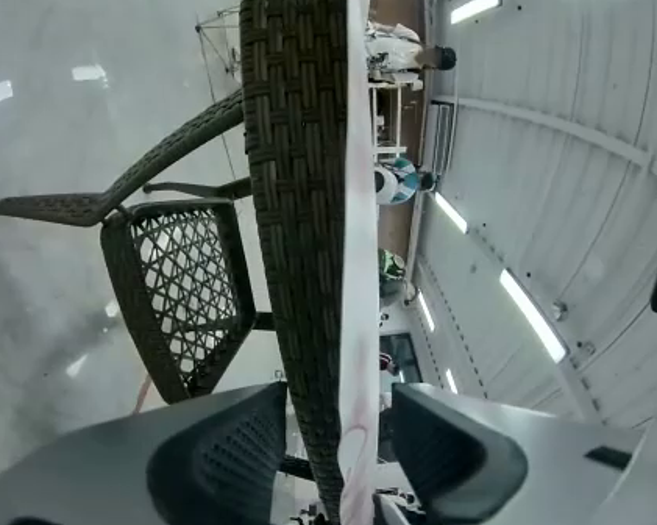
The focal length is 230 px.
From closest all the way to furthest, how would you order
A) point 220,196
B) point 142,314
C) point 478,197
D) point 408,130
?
point 142,314 → point 220,196 → point 478,197 → point 408,130

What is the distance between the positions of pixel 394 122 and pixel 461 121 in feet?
3.853

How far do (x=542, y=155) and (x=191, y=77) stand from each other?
3.162m

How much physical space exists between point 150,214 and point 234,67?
1525 mm

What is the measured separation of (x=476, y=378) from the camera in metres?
3.390

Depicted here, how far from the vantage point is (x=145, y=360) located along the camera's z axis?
1.058 ft

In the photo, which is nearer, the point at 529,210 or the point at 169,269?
the point at 169,269

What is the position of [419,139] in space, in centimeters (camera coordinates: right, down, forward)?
(180.1, -248.0, 425.7)

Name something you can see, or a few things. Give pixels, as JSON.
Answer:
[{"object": "tablecloth", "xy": [356, 264]}, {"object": "table", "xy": [294, 185]}]

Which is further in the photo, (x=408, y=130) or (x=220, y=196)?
(x=408, y=130)

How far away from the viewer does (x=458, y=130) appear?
138.62 inches

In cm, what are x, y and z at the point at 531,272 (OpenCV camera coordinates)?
(242.8, 10.5, 228.3)

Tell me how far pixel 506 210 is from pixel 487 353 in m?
2.240

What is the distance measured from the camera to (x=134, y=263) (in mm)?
301

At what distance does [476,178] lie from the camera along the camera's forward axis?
3253mm

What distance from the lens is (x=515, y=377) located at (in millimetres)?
2470

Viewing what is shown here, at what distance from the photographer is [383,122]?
12.921 ft

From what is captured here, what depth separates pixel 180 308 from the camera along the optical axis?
1.375ft
